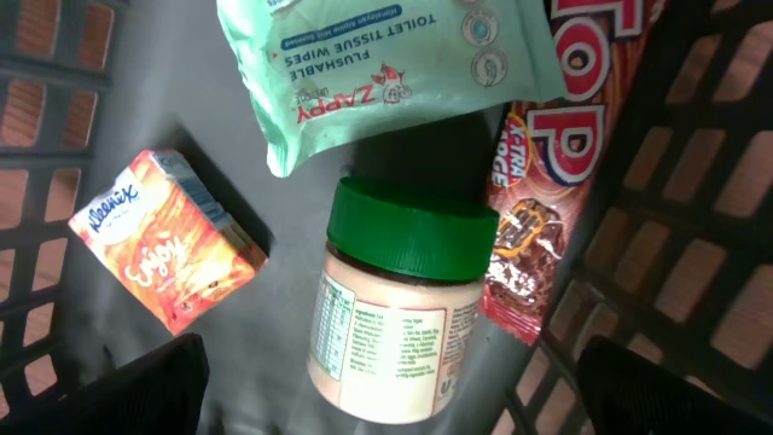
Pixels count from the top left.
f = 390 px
If the green lid had been mistakenly moved to exactly where the red snack packet seen at x=557, y=132 is, which way would it need to go back in the image, left or right? -> left
Scanning this photo from top to bottom, which do you reach first, the red snack packet seen at x=557, y=132 or the green lid? -> the red snack packet
Which of the two gets the smaller horizontal pixel coordinate, the red snack packet seen at x=557, y=132 or the green lid? -> the green lid
